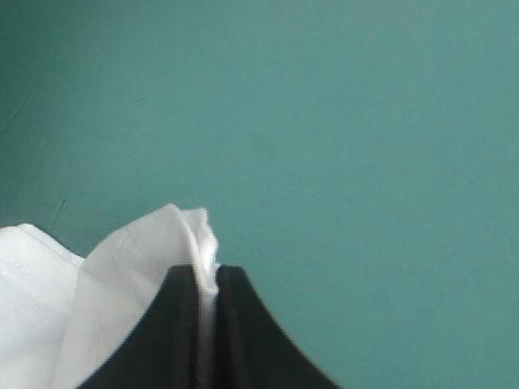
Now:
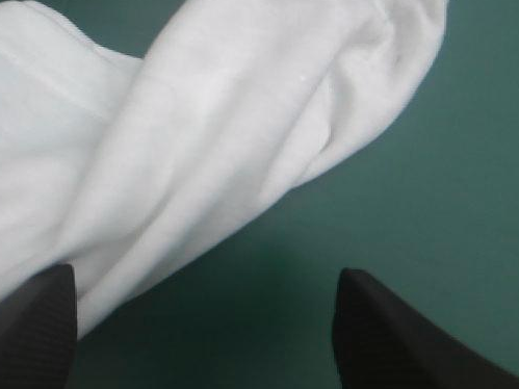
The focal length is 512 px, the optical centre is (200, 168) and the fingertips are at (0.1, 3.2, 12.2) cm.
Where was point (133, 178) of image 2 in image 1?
[84, 364]
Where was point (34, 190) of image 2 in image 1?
[20, 385]
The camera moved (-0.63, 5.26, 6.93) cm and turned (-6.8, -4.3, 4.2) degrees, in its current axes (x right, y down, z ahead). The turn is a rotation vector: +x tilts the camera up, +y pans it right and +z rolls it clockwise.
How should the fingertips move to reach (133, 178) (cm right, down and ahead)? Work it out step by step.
Same point in image 1: (84, 364)
Lens distortion: small
Corrected for the turn = (84, 364) rotated by (6.8, 4.3, -4.2) degrees = (139, 301)
Parallax in y = 301 − 178 = 123 px
Pixels from centre = 301 − 168 = 133 px
Depth = (focal length × move down − pixels from centre × move ahead) / parallax = (512 × 5.26 − 133 × 6.93) / 123 = (2693.12 − 921.69) / 123 = 1771.43 / 123 = 14.4 cm
Right of the camera = (x − centre x) × depth / focal length = (133 − 200) × 14.4 / 512 = -1.9 cm
Down from the camera = (y − centre y) × depth / focal length = (178 − 168) × 14.4 / 512 = 0.3 cm
From the fingertips = (right, down, depth) − fingertips = (-1.9, 0.3, 14.4) − (0.1, 3.2, 12.2) = (-2.0, -2.9, 2.2) cm
Is that point where the fingertips would close? no
